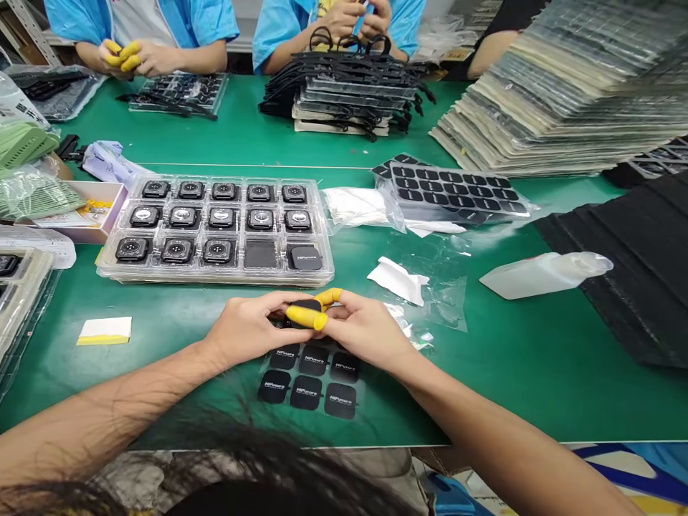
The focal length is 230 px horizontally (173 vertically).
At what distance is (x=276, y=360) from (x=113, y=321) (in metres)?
0.224

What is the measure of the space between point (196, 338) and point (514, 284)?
0.461 metres

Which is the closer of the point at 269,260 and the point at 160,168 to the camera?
the point at 269,260

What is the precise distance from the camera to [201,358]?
195 mm

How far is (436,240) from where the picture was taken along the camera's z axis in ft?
1.674

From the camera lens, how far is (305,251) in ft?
1.026

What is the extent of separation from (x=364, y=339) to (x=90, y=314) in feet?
1.118

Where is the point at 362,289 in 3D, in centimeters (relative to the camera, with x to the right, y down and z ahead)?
(2.5, 6.3, 38.3)

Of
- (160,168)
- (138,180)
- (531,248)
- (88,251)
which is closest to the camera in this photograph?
(88,251)

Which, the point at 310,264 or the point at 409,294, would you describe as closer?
the point at 310,264

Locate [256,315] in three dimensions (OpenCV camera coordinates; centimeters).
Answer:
(-8.4, 7.9, 21.9)

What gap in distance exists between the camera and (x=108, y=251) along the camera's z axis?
0.660 ft

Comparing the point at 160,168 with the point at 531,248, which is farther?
the point at 531,248

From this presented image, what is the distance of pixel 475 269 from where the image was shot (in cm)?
49.5

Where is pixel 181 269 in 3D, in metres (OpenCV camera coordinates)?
(-0.196, 0.019, 0.239)

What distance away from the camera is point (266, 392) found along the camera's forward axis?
0.790 feet

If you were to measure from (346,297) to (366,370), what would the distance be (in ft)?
0.445

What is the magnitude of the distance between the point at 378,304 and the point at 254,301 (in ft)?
0.440

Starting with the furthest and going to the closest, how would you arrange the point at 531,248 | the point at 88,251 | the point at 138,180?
the point at 531,248
the point at 138,180
the point at 88,251

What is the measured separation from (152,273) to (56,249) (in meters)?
0.182

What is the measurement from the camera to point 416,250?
479mm

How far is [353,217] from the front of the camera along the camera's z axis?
0.435 meters

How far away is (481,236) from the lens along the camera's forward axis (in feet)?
1.837
